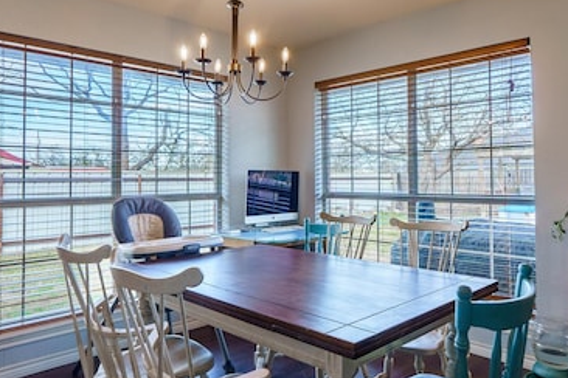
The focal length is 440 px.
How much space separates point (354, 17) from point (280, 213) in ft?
5.74

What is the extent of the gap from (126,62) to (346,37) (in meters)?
1.91

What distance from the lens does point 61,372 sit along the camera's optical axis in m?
2.89

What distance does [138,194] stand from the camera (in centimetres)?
347

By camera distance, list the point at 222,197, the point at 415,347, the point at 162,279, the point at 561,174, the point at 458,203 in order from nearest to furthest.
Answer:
the point at 162,279 → the point at 415,347 → the point at 561,174 → the point at 458,203 → the point at 222,197

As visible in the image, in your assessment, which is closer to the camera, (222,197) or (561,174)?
(561,174)

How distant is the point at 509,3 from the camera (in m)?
3.09

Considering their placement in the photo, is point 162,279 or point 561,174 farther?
point 561,174

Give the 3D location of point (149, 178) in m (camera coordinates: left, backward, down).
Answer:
(1.07, -3.53, -0.07)

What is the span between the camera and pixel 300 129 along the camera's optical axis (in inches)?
175

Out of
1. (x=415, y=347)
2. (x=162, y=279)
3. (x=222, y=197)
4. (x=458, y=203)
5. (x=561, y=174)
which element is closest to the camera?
(x=162, y=279)

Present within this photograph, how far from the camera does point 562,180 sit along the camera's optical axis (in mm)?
2821

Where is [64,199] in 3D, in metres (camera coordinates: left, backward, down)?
(1.54, -3.12, 0.08)

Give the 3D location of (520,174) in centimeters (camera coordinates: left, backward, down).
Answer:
(-163, -304, -9)

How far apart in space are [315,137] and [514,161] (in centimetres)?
182

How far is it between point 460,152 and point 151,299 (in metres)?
2.75

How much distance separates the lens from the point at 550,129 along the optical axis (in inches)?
114

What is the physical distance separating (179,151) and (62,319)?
1557mm

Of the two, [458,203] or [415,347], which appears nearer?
[415,347]

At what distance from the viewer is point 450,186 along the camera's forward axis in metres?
3.40

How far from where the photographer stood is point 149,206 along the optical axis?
3093 mm

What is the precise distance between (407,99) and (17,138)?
9.46 ft

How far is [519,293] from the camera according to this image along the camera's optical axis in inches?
57.7
